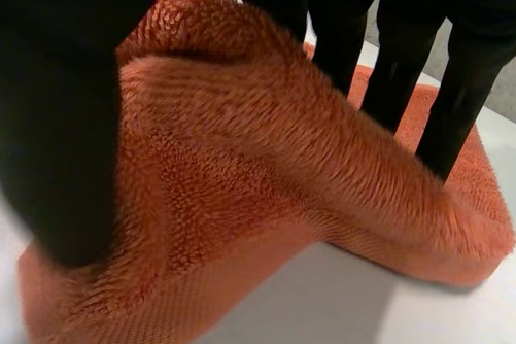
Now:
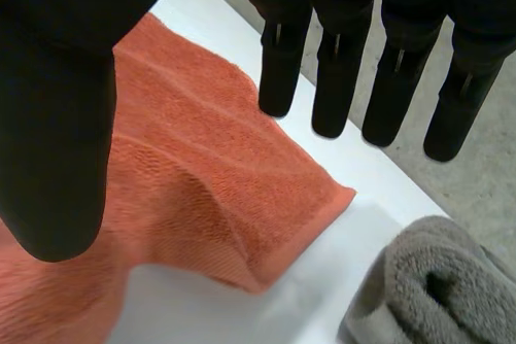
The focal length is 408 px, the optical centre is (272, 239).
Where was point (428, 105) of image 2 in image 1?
out of view
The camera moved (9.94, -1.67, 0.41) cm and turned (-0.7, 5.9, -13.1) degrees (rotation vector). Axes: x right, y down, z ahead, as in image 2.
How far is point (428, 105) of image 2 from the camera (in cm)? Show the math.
In image 1: out of view, so can't triangulate
Depth by eye ≈ 53.4 cm
